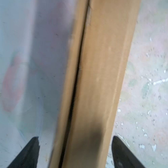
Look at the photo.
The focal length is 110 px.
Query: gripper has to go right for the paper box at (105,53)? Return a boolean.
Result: True
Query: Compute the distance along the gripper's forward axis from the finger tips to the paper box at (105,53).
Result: 0.044m.
